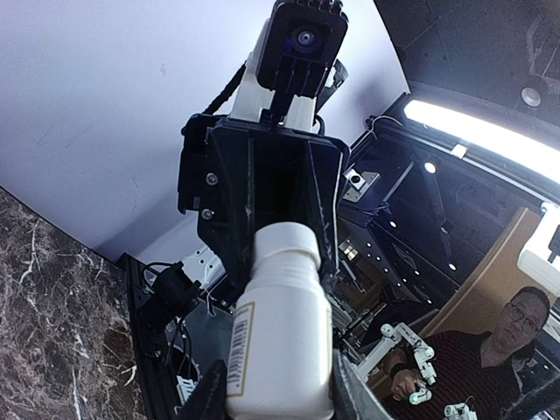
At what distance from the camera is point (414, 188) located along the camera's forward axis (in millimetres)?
4306

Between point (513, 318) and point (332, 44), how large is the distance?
1075mm

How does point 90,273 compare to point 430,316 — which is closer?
point 90,273

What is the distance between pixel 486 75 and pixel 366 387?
3299mm

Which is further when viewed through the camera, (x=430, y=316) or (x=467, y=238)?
(x=467, y=238)

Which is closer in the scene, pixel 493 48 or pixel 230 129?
pixel 230 129

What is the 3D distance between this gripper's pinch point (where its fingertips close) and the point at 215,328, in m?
0.742

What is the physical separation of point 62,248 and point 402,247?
5856mm

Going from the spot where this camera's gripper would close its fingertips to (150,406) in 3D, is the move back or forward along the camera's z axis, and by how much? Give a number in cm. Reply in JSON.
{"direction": "back", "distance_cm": 3.2}

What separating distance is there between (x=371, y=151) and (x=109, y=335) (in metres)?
0.817

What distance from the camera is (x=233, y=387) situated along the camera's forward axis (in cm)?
7.4

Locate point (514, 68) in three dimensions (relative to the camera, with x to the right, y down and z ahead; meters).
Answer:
(2.155, -1.271, 1.862)

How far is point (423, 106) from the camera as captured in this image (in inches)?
25.38

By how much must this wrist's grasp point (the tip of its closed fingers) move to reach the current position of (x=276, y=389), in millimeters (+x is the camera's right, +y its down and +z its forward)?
(-1, -7, -23)

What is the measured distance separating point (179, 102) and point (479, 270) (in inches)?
99.60

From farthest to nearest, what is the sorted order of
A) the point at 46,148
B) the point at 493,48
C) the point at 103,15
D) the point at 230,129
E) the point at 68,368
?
the point at 493,48, the point at 46,148, the point at 103,15, the point at 68,368, the point at 230,129

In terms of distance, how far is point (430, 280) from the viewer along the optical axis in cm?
489.0

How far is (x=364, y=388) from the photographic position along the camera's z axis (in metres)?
0.070

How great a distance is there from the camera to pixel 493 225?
3.143m

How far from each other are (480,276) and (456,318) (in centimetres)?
41.8

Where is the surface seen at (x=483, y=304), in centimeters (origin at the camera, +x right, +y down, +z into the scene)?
(160.9, 70.9, 182.8)

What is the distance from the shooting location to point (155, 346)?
1.618 ft

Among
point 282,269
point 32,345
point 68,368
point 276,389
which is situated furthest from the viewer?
point 68,368

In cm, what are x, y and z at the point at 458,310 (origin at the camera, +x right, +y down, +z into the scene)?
(145.7, 77.5, 195.3)

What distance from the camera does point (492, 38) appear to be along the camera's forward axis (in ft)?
6.108

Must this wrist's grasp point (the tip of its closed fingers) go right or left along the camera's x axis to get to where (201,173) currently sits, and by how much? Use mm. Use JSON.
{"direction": "left", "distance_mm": 44}

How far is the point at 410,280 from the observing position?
5337 millimetres
